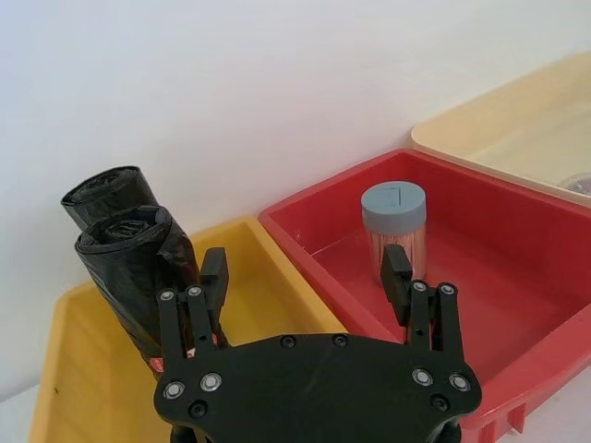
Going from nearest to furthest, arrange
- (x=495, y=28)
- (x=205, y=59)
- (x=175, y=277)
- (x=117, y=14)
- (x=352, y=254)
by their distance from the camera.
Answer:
(x=175, y=277) < (x=117, y=14) < (x=205, y=59) < (x=352, y=254) < (x=495, y=28)

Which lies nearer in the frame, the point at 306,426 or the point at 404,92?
the point at 306,426

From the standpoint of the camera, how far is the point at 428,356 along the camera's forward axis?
111 millimetres

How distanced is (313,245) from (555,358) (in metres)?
0.242

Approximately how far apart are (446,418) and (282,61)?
306mm

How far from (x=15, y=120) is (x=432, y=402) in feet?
0.958

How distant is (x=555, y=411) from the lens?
22.4cm

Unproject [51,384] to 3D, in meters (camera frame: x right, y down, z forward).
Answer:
(-0.155, 0.103, 0.229)

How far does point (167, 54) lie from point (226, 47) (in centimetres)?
4.9

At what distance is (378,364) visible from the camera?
0.355ft

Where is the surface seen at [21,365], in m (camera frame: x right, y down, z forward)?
(-0.239, 0.125, 0.315)

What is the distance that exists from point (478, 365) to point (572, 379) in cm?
5.8

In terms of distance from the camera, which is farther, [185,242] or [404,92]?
[404,92]

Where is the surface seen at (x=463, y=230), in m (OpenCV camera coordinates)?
(0.169, 0.007, 0.363)

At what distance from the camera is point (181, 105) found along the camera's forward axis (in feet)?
0.955

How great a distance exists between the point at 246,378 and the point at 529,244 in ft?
0.950

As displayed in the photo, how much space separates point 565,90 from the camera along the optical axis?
519mm

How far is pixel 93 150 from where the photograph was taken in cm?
27.0

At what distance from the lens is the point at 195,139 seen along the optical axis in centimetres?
30.5

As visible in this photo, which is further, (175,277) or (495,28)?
(495,28)

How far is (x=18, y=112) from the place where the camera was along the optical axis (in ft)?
0.790

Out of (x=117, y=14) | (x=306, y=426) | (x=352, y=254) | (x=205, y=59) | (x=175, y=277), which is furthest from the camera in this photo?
(x=352, y=254)

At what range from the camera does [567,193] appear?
0.887ft
